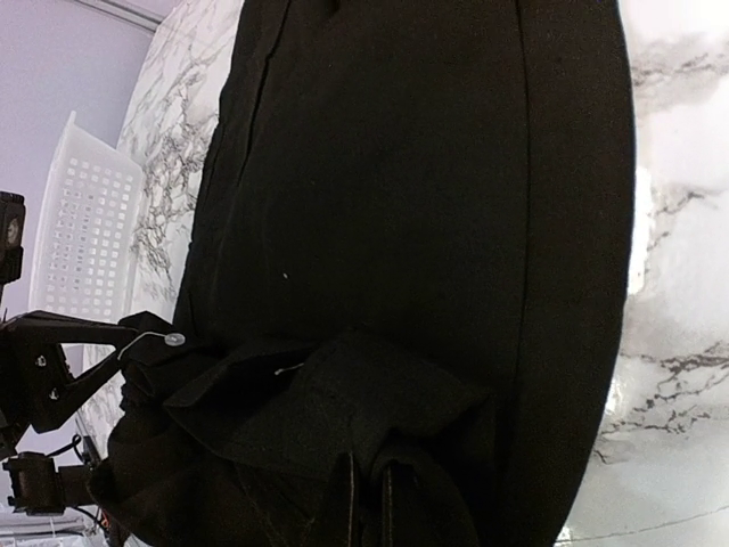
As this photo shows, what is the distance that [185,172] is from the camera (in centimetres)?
31.4

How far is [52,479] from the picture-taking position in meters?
0.365

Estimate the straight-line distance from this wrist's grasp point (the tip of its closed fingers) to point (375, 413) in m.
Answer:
0.016

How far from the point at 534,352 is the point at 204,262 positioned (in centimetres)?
20.1

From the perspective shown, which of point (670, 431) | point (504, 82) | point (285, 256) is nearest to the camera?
point (670, 431)

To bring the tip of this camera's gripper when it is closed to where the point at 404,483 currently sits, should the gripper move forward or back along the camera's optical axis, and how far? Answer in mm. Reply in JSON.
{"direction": "back", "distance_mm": 19}

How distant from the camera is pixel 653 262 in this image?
0.094 m

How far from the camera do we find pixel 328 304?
16.6 cm

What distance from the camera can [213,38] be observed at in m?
0.338

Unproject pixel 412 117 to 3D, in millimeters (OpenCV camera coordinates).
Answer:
(23, -60, 146)

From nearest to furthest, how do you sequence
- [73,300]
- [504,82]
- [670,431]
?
[670,431]
[504,82]
[73,300]

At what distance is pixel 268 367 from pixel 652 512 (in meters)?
0.148

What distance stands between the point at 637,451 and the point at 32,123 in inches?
31.67

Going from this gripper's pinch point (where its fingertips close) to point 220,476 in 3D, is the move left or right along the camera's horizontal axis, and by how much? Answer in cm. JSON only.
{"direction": "left", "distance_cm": 6.0}

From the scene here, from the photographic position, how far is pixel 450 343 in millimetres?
130

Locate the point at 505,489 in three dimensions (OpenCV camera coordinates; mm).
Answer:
(49, 72, 109)

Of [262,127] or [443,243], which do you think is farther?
[262,127]

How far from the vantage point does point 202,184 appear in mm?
269

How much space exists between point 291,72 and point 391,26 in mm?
68

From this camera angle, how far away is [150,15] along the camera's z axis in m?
0.562

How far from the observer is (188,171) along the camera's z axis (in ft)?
1.012

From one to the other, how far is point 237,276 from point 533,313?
0.483ft

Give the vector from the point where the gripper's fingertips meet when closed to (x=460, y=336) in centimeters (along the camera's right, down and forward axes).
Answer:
(3.4, -3.0, 3.4)

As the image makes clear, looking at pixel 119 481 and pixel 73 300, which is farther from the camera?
pixel 73 300

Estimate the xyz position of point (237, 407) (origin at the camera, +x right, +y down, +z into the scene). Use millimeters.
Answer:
(-46, 53, 142)

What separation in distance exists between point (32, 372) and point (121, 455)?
0.275 feet

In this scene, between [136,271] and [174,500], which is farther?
[136,271]
